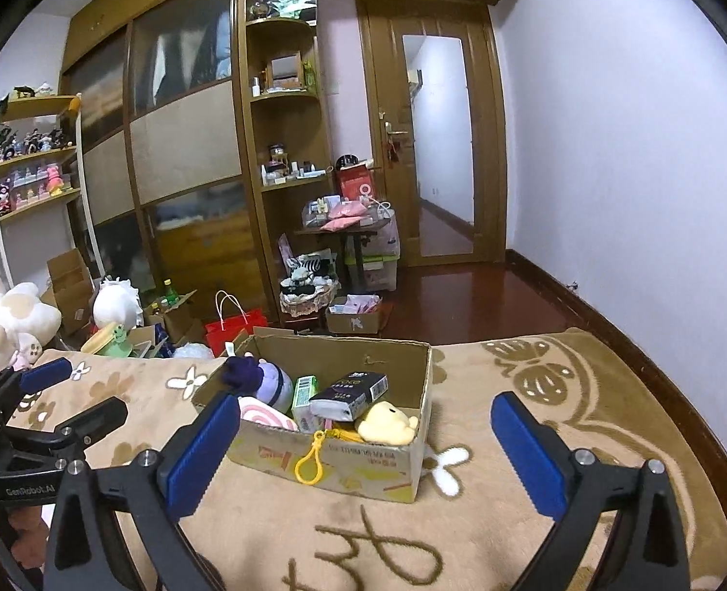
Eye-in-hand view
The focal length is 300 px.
delta depth the point at <307, 245> vs the point at <266, 113> in m? about 0.36m
delta depth the point at <296, 258> vs the point at <241, 99> in m? about 0.54m
delta depth the point at <392, 262> vs the point at <442, 537> in m? about 1.43m
Where along the depth axis is the point at <512, 85>, counting from the camera in m? about 1.47m
Distance, the point at <296, 258> to the point at <512, 85> in m? about 1.84m
